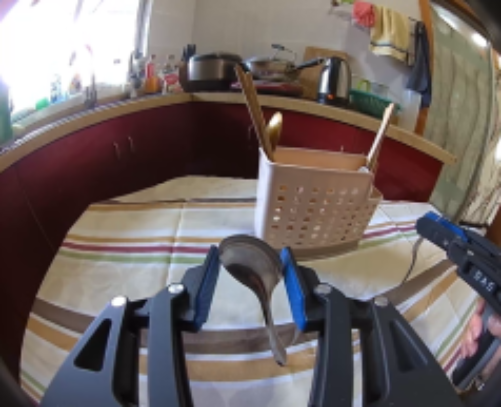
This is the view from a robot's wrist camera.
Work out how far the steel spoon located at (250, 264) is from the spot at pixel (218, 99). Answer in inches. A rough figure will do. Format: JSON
{"answer_in": 32}
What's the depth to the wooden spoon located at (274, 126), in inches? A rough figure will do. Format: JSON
{"answer_in": 8}
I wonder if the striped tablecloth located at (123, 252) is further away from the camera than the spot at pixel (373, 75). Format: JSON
{"answer": false}
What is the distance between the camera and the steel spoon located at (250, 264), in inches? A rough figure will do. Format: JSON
{"answer_in": 4}
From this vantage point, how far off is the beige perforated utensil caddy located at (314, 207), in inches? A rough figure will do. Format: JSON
{"answer_in": 9}
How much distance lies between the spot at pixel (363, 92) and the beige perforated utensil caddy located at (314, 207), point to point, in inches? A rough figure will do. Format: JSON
{"answer_in": 33}
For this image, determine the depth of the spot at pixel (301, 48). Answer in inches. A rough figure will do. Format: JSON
{"answer_in": 36}
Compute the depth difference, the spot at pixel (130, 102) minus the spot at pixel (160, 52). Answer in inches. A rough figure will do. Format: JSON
{"answer_in": -19}
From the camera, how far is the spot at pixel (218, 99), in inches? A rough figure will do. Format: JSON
{"answer_in": 29}
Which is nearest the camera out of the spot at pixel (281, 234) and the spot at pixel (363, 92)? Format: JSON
{"answer": "spot at pixel (281, 234)"}
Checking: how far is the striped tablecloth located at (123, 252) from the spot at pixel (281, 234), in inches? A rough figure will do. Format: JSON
{"answer_in": 10}
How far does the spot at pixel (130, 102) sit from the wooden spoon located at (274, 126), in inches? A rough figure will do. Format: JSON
{"answer_in": 24}
